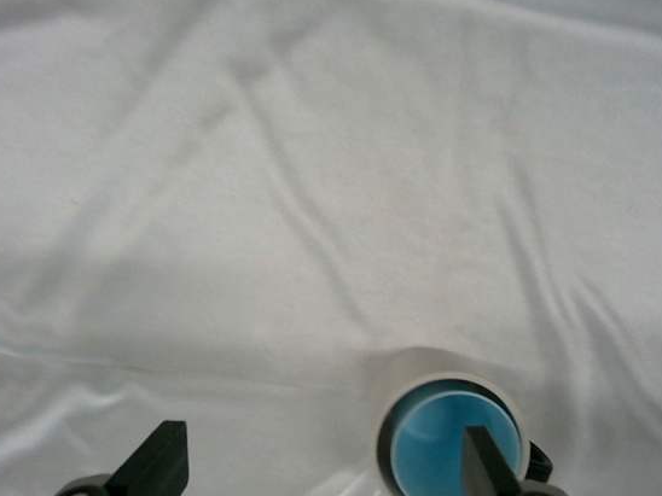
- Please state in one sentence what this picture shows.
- The picture shows a white, cup-shaped vessel with a blue round interior piece on a wrinkled white cloth, with the dark fingers of a gripper at the bottom edge.
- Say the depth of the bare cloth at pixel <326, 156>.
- It's roughly 0.352 metres from the lens.
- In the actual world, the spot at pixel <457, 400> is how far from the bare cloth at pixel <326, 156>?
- Approximately 0.194 metres.
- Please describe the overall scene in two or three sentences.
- A creased white cloth fills most of the view and is largely empty. Near the bottom, right of centre, is a pale round vessel with a dark inner edge and what appears to be a blue cup inside it. Two dark gripper fingers enter from the bottom edge, and the right one overlaps the vessel.
